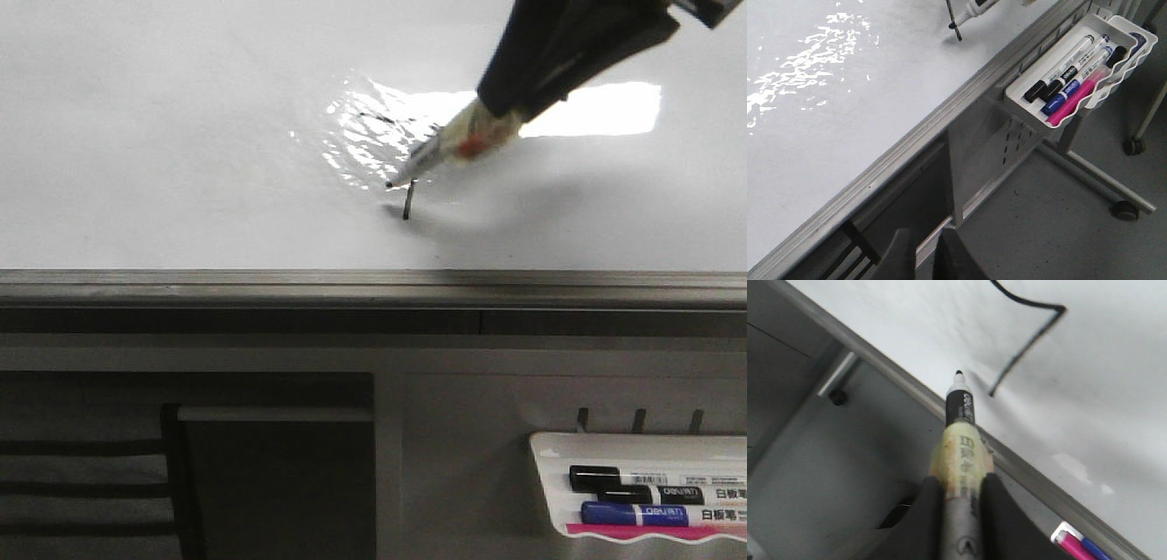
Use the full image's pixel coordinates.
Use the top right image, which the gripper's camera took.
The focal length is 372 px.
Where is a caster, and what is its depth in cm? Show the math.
Location: (1125, 211)
Edge pixels: (1124, 200), (1124, 221)
Apparent span = 221 - 200 = 21 px
True span ≈ 5.9 cm
Depth = focal length · true span / apparent span = 372 · 5.9 / 21 = 104.5 cm
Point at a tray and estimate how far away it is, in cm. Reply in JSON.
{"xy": [1094, 16], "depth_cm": 54.1}
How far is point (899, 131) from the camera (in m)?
0.304
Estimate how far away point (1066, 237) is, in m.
1.068
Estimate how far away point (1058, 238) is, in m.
1.069
